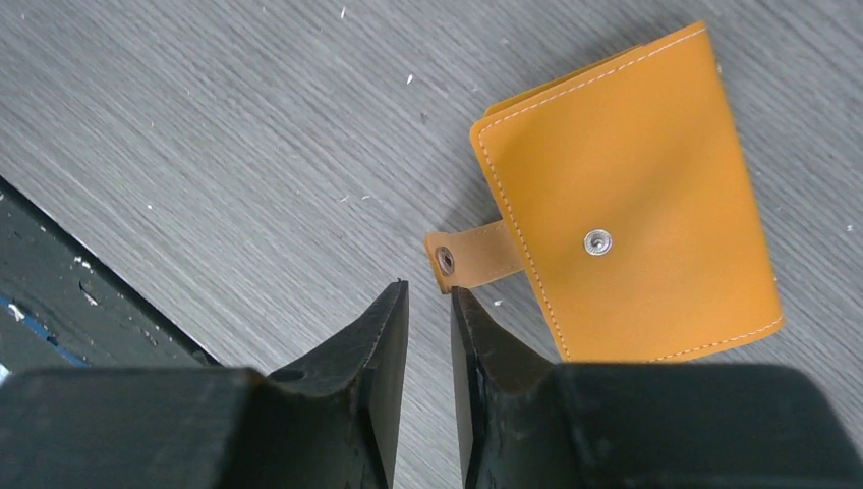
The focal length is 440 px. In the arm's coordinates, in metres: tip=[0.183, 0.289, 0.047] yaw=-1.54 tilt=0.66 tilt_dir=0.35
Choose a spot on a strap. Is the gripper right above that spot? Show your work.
Strap: pixel (474, 257)
Spot straight below the gripper: (447, 264)
Gap right in the picture ≈ 0.013 m
Gap up in the picture ≈ 0.009 m
Picture right, in the arm's axes = (cos(yaw), sin(yaw)) = (cos(-1.54), sin(-1.54)) = (0.031, -1.000)
Picture up, in the arm's axes = (-sin(yaw), cos(yaw)) = (1.000, 0.031)
Move = gap right × picture right + gap up × picture up = 0.013 × (0.031, -1.000) + 0.009 × (1.000, 0.031) = (0.009, -0.013) m
New position = tip + move = (0.183, 0.289) + (0.009, -0.013) = (0.192, 0.276) m
Distance to move = √(0.009² + (-0.013)²) = 0.016 m
Lined up (within 0.02 m)? 0.016 < 0.02, so yes
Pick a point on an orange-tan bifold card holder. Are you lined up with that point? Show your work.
Orange-tan bifold card holder: pixel (630, 233)
Spot straight below the gripper: (447, 264)
Gap right in the picture ≈ 0.065 m
Gap up in the picture ≈ 0.023 m
Picture right, in the arm's axes = (cos(yaw), sin(yaw)) = (cos(-1.54), sin(-1.54)) = (0.031, -1.000)
Picture up, in the arm's axes = (-sin(yaw), cos(yaw)) = (1.000, 0.031)
Move = gap right × picture right + gap up × picture up = 0.065 × (0.031, -1.000) + 0.023 × (1.000, 0.031) = (0.025, -0.064) m
New position = tip + move = (0.183, 0.289) + (0.025, -0.064) = (0.208, 0.225) m
Distance to move = √(0.025² + (-0.064)²) = 0.069 m
Lined up (within 0.02 m)? 0.069 ≥ 0.02, so no
